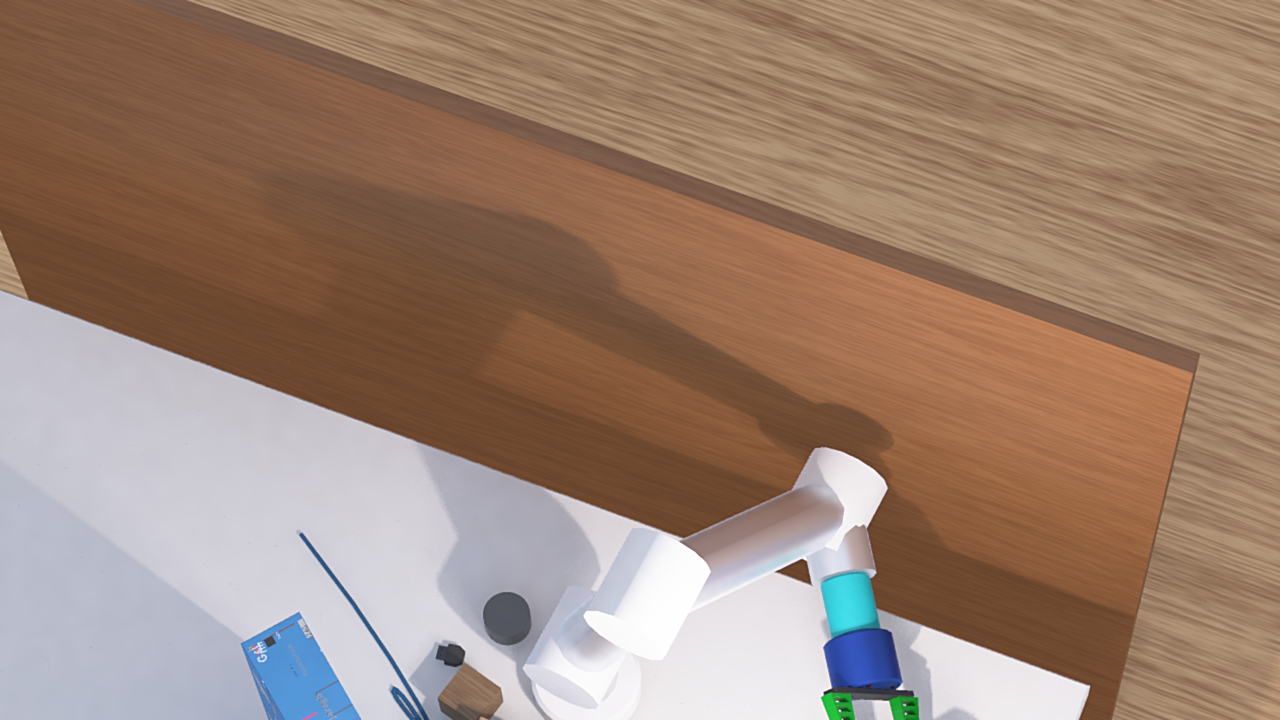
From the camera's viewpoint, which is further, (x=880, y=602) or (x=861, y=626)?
(x=880, y=602)

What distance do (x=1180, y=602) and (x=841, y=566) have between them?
3.203 feet

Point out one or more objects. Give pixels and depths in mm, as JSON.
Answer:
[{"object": "cube", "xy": [470, 696], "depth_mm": 4028}]

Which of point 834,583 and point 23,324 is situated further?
point 23,324

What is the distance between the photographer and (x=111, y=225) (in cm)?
438.8

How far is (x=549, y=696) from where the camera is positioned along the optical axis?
4.034 meters

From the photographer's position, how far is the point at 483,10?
5.148 meters

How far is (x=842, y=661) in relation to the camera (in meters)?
3.934

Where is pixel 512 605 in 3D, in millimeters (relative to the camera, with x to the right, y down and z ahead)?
(-123, 237, 4079)

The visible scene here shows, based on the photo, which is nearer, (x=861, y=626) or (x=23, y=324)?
(x=861, y=626)

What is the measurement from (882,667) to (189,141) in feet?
2.767

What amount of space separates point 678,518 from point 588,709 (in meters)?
0.534

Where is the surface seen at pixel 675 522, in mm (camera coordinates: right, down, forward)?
(38, 175, 4544)

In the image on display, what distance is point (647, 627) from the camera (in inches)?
144.43

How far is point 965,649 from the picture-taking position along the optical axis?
4.076 m

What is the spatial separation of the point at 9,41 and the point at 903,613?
116.4 cm

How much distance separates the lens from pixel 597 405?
169.70 inches

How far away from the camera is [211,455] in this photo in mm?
4177
